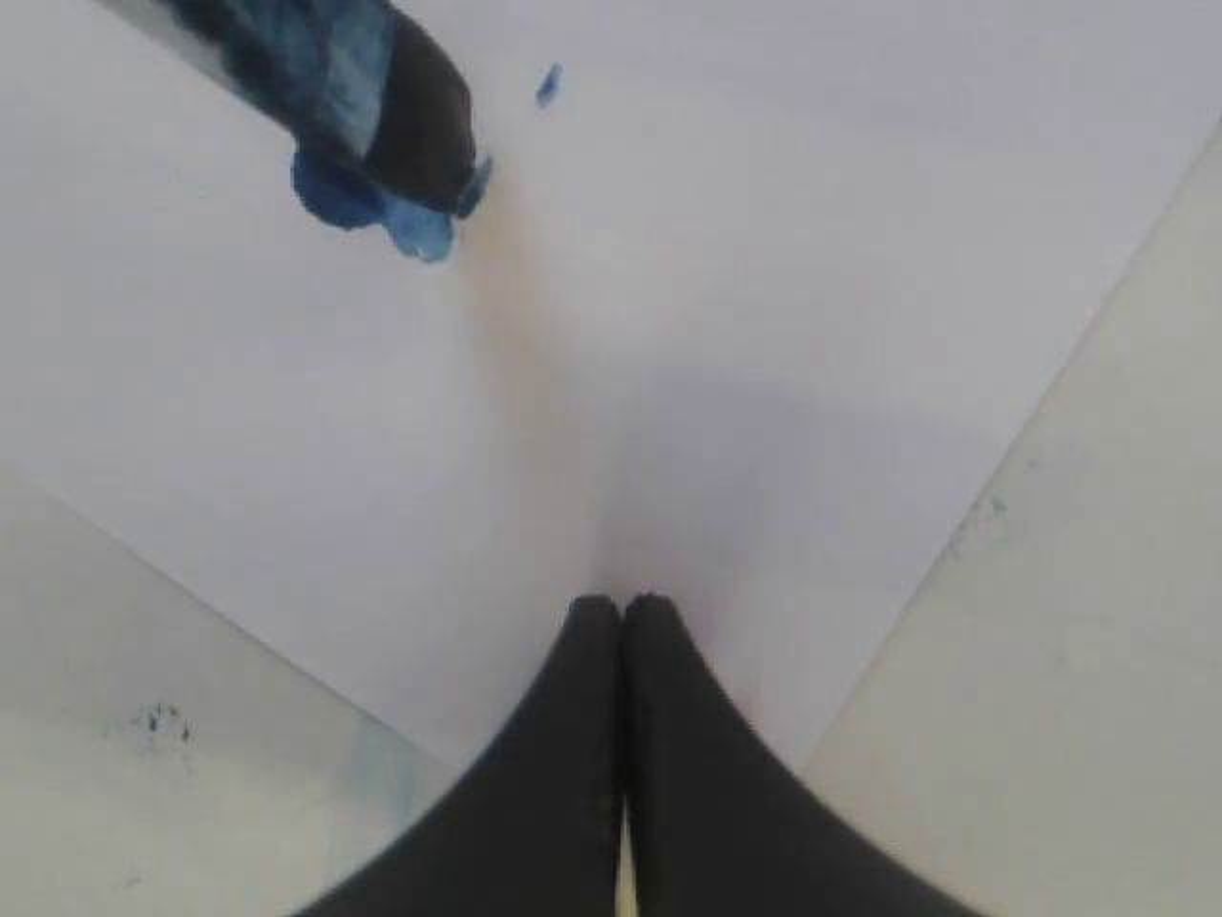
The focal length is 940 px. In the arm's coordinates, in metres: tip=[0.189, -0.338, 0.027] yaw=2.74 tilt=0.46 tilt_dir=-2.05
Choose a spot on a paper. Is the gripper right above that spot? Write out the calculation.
Paper: pixel (764, 287)
Where the gripper would land: (616, 654)
Offset right in the image ≈ 0.021 m
Offset up in the image ≈ 0.052 m
Image right, in the arm's axes = (cos(yaw), sin(yaw)) = (cos(2.74), sin(2.74)) = (-0.920, 0.391)
Image up, in the arm's axes = (-sin(yaw), cos(yaw)) = (-0.391, -0.920)
Move = offset right × image right + offset up × image up = 0.021 × (-0.920, 0.391) + 0.052 × (-0.391, -0.920) = (-0.040, -0.040) m
Target = tip + move = (0.189, -0.338) + (-0.040, -0.040) = (0.149, -0.378) m
Distance to move = √((-0.040)² + (-0.040)²) = 0.057 m
Lined up (within 0.02 m)? 0.057 ≥ 0.02, so no
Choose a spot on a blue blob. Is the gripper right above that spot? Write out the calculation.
Blue blob: pixel (373, 209)
Where the gripper would land: (616, 654)
Offset right in the image ≈ -0.035 m
Offset up in the image ≈ 0.061 m
Image right, in the arm's axes = (cos(yaw), sin(yaw)) = (cos(2.74), sin(2.74)) = (-0.920, 0.391)
Image up, in the arm's axes = (-sin(yaw), cos(yaw)) = (-0.391, -0.920)
Move = offset right × image right + offset up × image up = -0.035 × (-0.920, 0.391) + 0.061 × (-0.391, -0.920) = (0.008, -0.070) m
Target = tip + move = (0.189, -0.338) + (0.008, -0.070) = (0.197, -0.408) m
Distance to move = √(0.008² + (-0.070)²) = 0.070 m
Lined up (within 0.02 m)? 0.070 ≥ 0.02, so no
